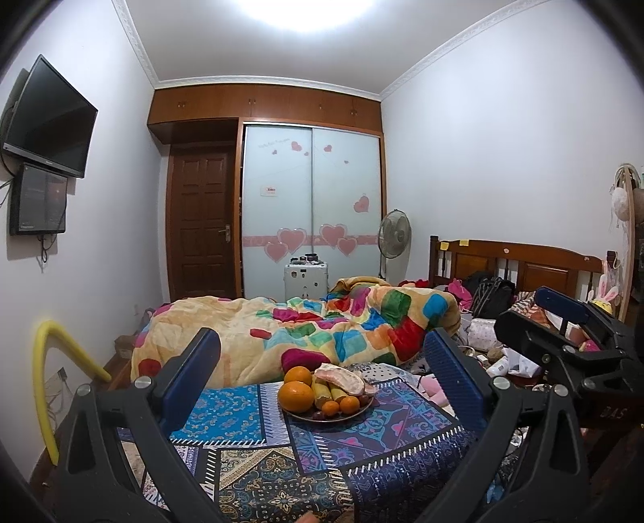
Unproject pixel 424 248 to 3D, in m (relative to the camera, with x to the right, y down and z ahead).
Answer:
(0.877, -0.089, 2.013)

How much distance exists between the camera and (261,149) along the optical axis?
2.189m

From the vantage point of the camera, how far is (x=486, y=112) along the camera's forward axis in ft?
3.827

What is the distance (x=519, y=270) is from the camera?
1106 mm

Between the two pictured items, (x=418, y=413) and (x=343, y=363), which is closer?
(x=418, y=413)

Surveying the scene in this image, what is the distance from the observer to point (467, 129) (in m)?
1.375

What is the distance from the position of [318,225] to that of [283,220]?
34.5 cm

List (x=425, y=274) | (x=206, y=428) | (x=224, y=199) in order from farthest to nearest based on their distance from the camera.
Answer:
1. (x=224, y=199)
2. (x=425, y=274)
3. (x=206, y=428)

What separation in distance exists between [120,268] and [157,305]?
960mm

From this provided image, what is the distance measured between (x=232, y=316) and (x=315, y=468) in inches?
34.09

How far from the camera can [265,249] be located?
229.8 centimetres

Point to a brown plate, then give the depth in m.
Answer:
(306,416), 0.382 m

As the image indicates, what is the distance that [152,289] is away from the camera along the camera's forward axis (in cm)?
224.1

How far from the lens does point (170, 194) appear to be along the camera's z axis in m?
2.469

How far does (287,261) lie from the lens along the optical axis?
2359mm

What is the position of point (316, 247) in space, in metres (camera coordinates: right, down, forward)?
(-0.065, -0.117, 2.417)

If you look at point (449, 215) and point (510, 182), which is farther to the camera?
point (449, 215)

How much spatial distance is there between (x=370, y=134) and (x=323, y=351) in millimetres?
2418
